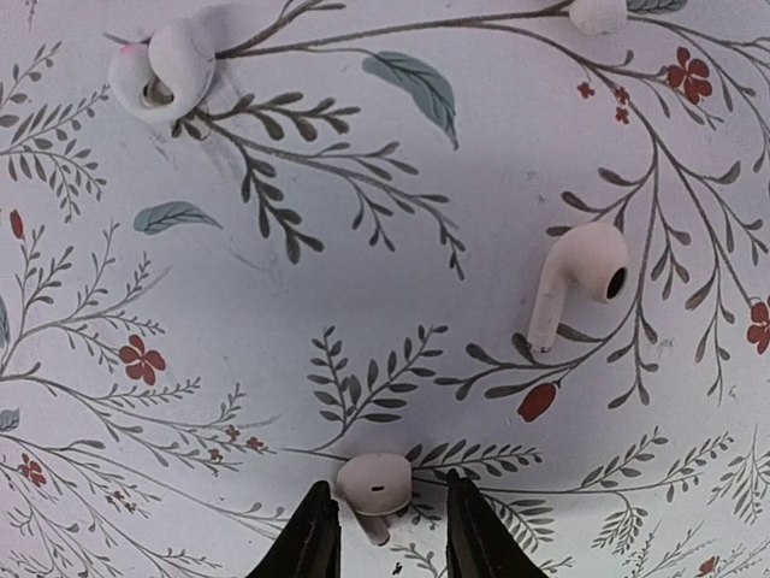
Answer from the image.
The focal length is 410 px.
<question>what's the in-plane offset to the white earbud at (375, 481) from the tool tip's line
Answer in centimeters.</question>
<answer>left 0.4 centimeters / up 0.4 centimeters</answer>
